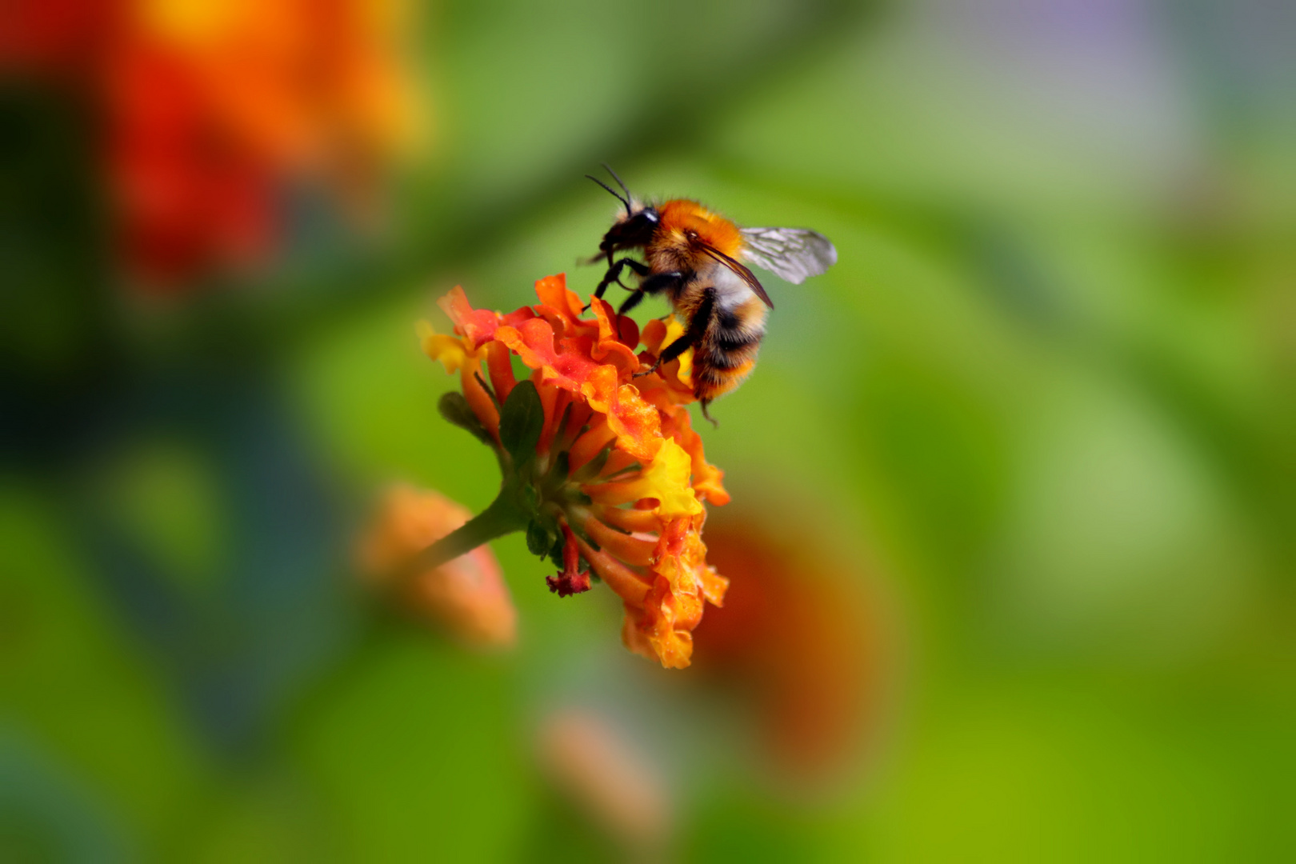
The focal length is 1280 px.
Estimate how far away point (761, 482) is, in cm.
10.9
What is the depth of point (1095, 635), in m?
0.12
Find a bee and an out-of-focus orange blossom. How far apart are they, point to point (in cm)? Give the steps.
Bee: pixel (706, 278), depth ≈ 7.6 cm
Out-of-focus orange blossom: pixel (798, 646), depth ≈ 11.1 cm
Difference in the image plane ≈ 2.9 cm
Depth difference = 11.1 − 7.6 = 3.5 cm
Distance = √(difference in the image plane² + depth difference²) = √(2.9² + 3.5²) = 4.5 cm
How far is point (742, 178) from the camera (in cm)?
10.1
